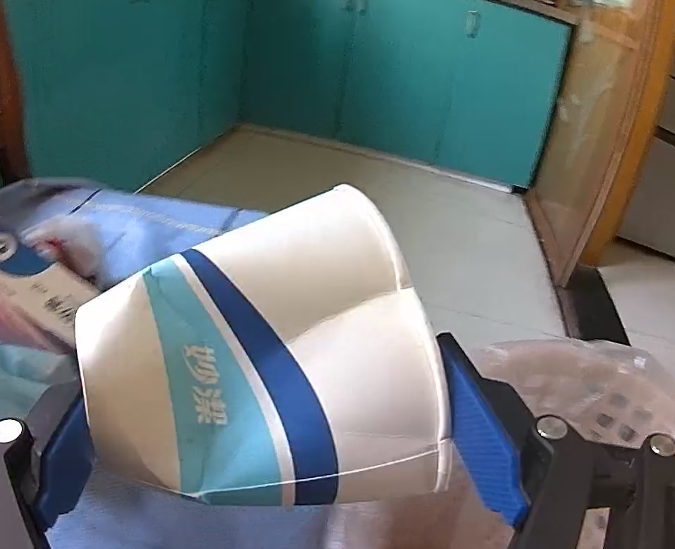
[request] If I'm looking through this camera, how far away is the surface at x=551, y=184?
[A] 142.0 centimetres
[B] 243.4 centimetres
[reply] A
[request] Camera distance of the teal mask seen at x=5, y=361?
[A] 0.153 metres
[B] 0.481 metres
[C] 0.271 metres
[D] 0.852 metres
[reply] A
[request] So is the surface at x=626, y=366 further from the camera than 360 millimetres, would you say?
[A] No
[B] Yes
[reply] A
